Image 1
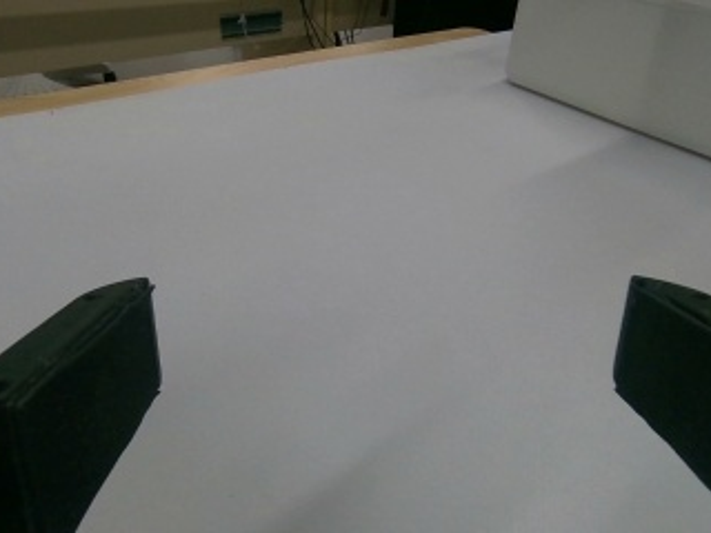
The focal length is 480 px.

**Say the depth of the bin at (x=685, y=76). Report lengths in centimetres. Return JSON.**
{"value_cm": 35.5}

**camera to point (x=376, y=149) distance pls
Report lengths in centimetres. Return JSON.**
{"value_cm": 34.1}

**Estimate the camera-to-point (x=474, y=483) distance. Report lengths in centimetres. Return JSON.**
{"value_cm": 15.7}

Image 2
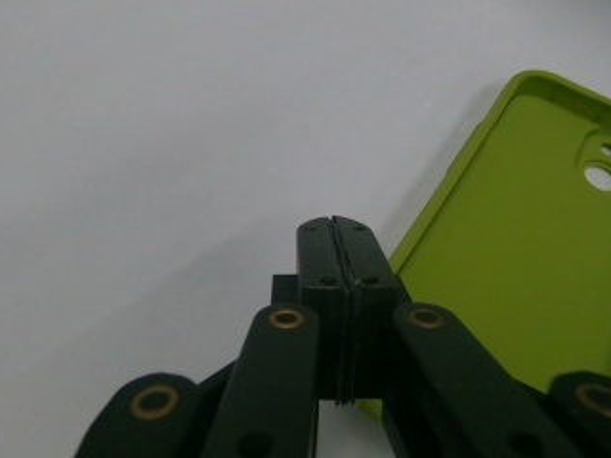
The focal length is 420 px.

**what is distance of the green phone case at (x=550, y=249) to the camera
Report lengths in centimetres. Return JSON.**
{"value_cm": 14.2}

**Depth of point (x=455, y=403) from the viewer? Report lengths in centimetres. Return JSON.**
{"value_cm": 3.8}

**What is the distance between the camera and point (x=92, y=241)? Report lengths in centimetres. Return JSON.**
{"value_cm": 13.2}

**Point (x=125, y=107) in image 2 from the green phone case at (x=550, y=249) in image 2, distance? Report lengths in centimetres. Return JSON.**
{"value_cm": 16.5}

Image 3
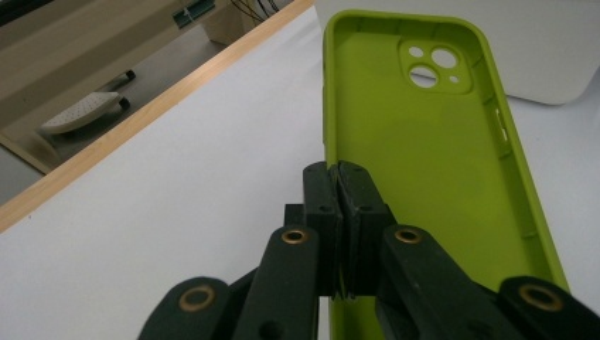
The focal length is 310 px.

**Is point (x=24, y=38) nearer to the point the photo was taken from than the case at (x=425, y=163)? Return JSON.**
{"value": false}

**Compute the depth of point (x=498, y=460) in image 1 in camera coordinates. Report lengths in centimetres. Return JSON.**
{"value_cm": 16.4}

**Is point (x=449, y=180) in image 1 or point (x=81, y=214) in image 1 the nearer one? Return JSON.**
{"value": "point (x=81, y=214) in image 1"}

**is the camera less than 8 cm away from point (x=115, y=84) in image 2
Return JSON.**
{"value": false}

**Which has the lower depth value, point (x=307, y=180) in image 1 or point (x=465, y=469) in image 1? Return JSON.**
{"value": "point (x=465, y=469) in image 1"}

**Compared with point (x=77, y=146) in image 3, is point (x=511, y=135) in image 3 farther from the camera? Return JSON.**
{"value": false}

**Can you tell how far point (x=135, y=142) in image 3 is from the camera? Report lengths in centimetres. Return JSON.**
{"value_cm": 38.1}

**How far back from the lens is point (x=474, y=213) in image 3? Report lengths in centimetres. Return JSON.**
{"value_cm": 9.9}

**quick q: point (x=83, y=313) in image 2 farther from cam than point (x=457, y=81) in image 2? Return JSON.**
{"value": false}

